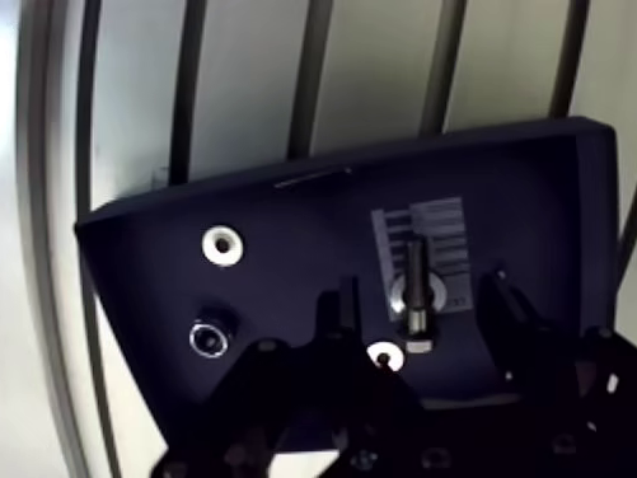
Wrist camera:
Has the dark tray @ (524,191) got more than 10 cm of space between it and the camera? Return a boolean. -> true
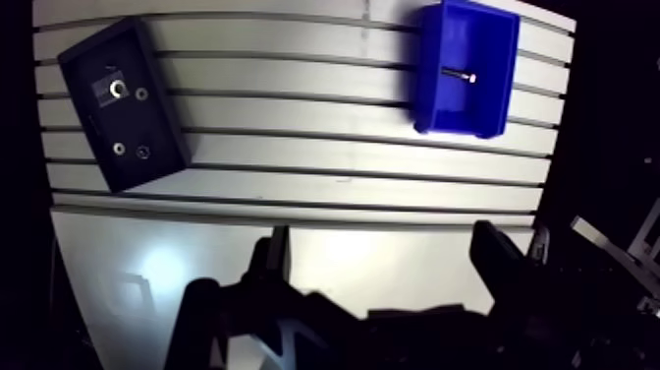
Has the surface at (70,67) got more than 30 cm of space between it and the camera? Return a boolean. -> true
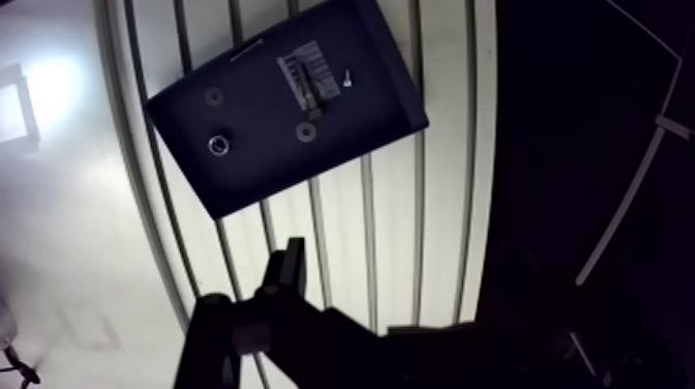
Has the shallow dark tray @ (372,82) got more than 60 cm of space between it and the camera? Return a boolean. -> false
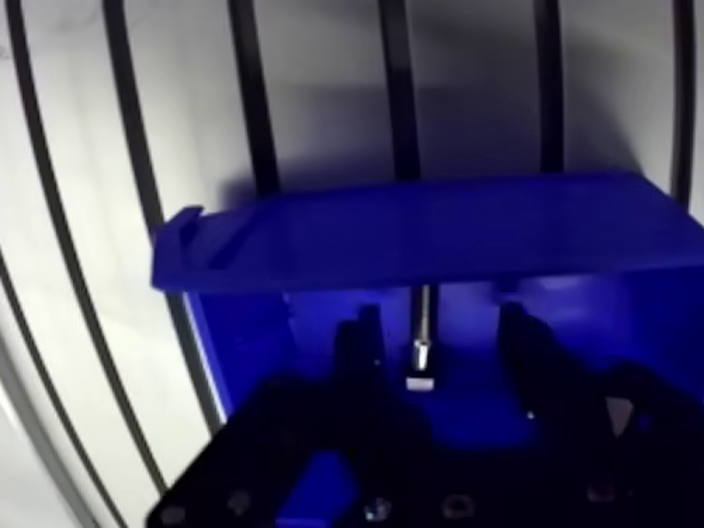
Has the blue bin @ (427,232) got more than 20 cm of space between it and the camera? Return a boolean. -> false
